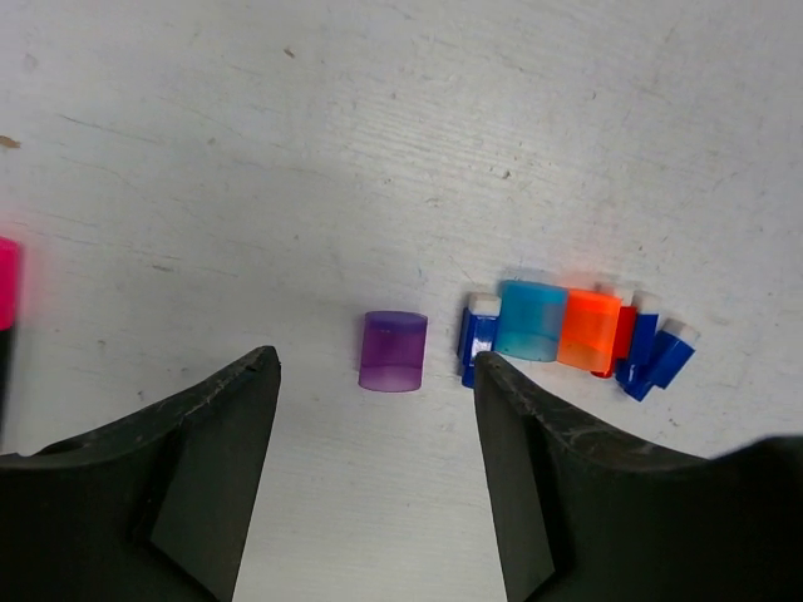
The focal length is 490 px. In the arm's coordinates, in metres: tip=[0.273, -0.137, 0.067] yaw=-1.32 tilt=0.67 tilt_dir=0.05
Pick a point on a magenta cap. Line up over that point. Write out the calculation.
Magenta cap: pixel (394, 335)
Where the gripper would land: (359, 316)
Offset right in the picture ≈ 0.013 m
Offset up in the picture ≈ -0.006 m
Picture right, in the arm's axes = (cos(yaw), sin(yaw)) = (cos(-1.32), sin(-1.32)) = (0.248, -0.969)
Picture up, in the arm's axes = (-sin(yaw), cos(yaw)) = (0.969, 0.248)
Move = offset right × picture right + offset up × picture up = 0.013 × (0.248, -0.969) + (-0.006) × (0.969, 0.248) = (-0.003, -0.014) m
New position = tip + move = (0.273, -0.137) + (-0.003, -0.014) = (0.270, -0.151) m
Distance to move = √((-0.003)² + (-0.014)²) = 0.014 m
Lined up before moving (within 0.02 m)? 0.014 < 0.02, so yes
